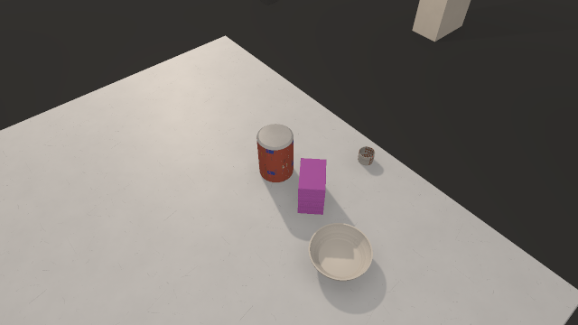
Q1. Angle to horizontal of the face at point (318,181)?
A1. Approximately 0°.

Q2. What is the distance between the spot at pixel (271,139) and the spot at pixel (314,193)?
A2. Approximately 139 millimeters.

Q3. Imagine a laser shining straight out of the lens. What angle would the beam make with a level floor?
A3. Approximately 48°.

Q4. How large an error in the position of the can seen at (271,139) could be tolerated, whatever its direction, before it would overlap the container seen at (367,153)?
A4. Approximately 147 millimeters.

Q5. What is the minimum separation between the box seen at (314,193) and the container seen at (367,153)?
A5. Approximately 103 millimeters.

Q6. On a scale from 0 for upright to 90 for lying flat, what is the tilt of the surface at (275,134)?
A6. Approximately 90°.

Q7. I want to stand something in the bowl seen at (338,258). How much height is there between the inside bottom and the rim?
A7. Approximately 27 millimeters.

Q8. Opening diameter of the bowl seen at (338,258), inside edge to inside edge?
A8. Approximately 109 millimeters.

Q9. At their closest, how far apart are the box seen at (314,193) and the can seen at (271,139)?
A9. Approximately 25 millimeters.

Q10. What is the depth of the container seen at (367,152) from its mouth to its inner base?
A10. Approximately 19 millimeters.

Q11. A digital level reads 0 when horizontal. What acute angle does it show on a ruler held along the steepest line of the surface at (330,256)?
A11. Approximately 0°.

